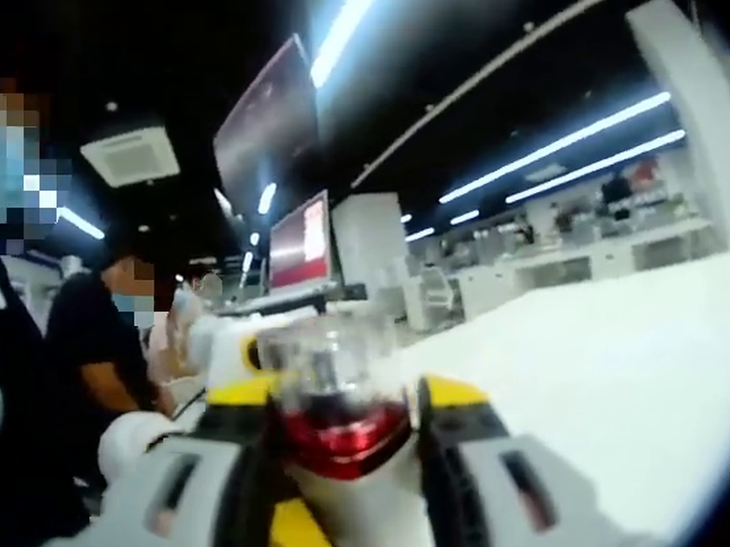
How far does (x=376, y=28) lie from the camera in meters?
1.598

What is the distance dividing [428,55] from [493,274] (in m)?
2.315

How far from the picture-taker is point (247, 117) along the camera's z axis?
0.746 m

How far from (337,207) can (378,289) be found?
6.082 ft

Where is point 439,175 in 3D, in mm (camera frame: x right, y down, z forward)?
(1514, -1936, 5117)

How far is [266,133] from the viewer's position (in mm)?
721

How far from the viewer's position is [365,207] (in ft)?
16.818

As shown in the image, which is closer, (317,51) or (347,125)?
(317,51)

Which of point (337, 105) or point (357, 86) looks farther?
point (337, 105)

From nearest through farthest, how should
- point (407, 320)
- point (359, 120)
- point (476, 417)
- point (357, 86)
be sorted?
point (476, 417) → point (357, 86) → point (359, 120) → point (407, 320)

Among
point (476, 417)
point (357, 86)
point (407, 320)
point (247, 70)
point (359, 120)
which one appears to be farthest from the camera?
point (407, 320)

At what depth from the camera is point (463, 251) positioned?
15.466ft

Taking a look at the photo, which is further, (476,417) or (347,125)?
(347,125)

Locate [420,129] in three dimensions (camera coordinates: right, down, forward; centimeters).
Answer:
(79.4, -199.6, 342.0)

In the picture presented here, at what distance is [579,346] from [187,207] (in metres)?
4.737

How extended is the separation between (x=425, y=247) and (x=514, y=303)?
14.597 ft

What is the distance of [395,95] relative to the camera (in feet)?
8.504

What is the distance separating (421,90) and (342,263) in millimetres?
3567

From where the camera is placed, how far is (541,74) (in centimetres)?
202.3

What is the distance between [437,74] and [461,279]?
2.322 m

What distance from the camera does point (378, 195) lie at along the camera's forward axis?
5.236 m

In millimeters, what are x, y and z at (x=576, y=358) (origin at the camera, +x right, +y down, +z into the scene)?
(312, 128, 302)

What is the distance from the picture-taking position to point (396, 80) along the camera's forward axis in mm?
2343
